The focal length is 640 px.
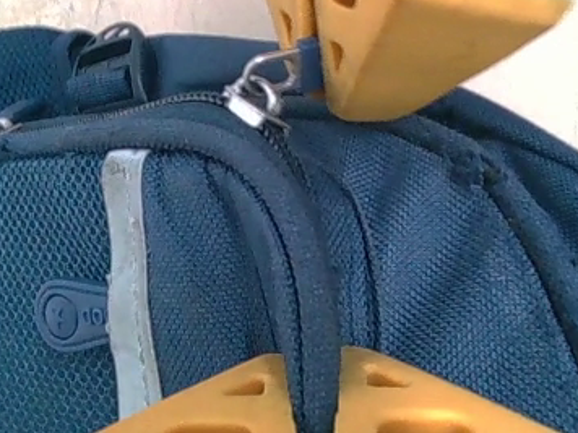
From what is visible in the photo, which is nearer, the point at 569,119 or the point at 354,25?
the point at 354,25

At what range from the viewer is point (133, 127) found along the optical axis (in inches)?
4.40

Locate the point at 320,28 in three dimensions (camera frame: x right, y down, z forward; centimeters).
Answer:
(0.5, -3.2, 10.4)

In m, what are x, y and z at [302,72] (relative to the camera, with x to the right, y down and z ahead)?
(0.002, -0.025, 0.109)

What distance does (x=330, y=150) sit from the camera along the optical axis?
0.125 metres

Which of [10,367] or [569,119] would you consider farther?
[569,119]

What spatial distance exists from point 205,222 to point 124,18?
0.244 meters

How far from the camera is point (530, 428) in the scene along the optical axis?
0.228 ft

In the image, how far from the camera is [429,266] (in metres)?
0.113

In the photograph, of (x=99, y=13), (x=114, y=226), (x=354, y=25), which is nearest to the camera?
(x=354, y=25)

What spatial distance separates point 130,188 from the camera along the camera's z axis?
0.371ft

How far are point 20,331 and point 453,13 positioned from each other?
0.312ft

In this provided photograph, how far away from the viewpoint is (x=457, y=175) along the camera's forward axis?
0.397 ft

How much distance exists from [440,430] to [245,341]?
1.61 inches

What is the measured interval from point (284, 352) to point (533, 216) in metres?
0.059

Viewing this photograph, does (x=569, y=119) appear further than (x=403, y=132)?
Yes

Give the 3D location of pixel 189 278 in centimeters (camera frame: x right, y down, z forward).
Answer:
(-1.7, 1.0, 10.9)

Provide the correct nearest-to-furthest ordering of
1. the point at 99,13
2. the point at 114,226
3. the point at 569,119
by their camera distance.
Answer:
the point at 114,226, the point at 569,119, the point at 99,13

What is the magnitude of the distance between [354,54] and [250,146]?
2.2cm

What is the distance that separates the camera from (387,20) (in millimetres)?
86

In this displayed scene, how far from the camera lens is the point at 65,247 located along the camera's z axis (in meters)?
0.119

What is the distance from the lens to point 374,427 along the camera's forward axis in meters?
0.073

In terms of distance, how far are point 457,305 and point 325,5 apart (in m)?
0.055
